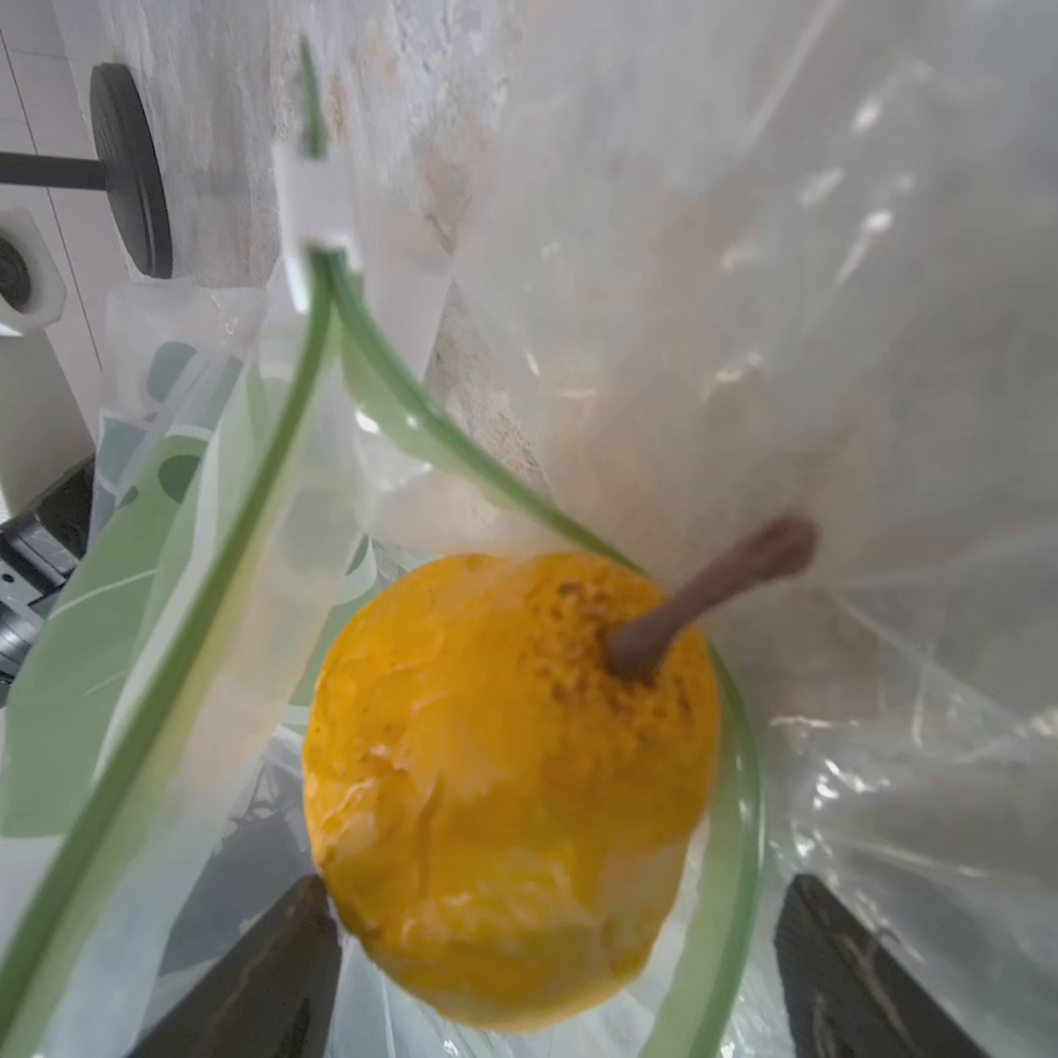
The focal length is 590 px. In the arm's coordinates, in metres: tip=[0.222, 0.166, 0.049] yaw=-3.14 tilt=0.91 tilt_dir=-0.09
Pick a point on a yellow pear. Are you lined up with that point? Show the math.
Yellow pear: at (510, 787)
Going straight down, the gripper lands at: (557, 897)
Gap right in the image ≈ 0.005 m (as if seen from straight overhead; perspective puts the point's pixel left of the landing spot)
Gap up in the image ≈ 0.031 m
Image right, in the arm's axes = (cos(yaw), sin(yaw)) = (cos(-3.14), sin(-3.14)) = (-1.000, -0.002)
Image up, in the arm's axes = (-sin(yaw), cos(yaw)) = (0.002, -1.000)
Move = gap right × image right + gap up × image up = 0.005 × (-1.000, -0.002) + 0.031 × (0.002, -1.000) = (-0.005, -0.031) m
New position = tip + move = (0.222, 0.166) + (-0.005, -0.031) = (0.217, 0.135) m
Length of the move = √((-0.005)² + (-0.031)²) = 0.031 m
Lined up (within 0.02 m)? 0.031 ≥ 0.02, so no
